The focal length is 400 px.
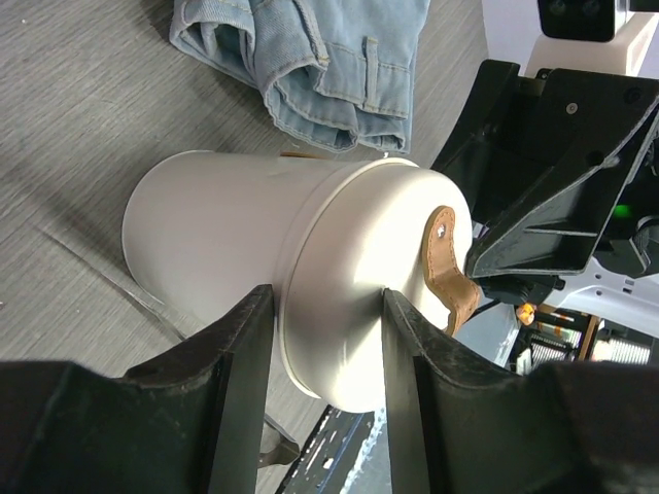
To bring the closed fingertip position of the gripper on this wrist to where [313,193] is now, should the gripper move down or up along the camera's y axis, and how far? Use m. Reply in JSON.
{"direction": "up", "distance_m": 0.036}

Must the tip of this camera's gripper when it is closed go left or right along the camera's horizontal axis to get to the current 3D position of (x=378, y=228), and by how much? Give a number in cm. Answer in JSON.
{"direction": "right", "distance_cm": 1.8}

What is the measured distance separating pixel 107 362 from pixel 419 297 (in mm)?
193

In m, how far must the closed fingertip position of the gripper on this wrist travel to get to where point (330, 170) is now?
0.05

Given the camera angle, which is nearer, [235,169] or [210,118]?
[235,169]

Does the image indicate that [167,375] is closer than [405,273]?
Yes

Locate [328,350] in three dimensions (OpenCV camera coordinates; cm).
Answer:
(0.0, 3.3, 13.3)

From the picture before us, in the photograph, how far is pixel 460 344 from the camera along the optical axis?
0.09 m

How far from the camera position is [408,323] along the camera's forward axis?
10.6cm

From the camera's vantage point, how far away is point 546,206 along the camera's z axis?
194mm

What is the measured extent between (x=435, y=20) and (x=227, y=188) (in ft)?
1.26

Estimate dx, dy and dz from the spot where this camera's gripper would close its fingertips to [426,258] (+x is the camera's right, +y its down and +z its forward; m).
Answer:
(0.039, -0.013, 0.003)

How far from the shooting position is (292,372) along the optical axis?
149 millimetres

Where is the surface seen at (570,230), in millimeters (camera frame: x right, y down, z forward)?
(125, -10, 208)

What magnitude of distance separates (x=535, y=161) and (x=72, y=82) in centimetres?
25.3

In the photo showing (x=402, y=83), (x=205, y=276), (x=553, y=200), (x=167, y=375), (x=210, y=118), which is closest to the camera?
(x=167, y=375)

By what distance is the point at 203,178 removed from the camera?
0.640 feet

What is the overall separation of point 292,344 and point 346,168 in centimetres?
6.7

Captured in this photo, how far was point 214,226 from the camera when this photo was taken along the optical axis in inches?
6.64

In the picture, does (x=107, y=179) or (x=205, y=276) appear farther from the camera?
(x=107, y=179)

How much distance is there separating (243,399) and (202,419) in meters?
0.03

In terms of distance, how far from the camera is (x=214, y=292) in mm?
167

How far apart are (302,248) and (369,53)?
0.859 feet

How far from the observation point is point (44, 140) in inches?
7.67

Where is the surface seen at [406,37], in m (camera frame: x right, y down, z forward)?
(0.067, -0.186, 0.353)

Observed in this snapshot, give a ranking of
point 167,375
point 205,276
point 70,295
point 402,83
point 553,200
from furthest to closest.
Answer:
point 402,83 > point 70,295 > point 553,200 > point 205,276 > point 167,375

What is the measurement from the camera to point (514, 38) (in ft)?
1.88
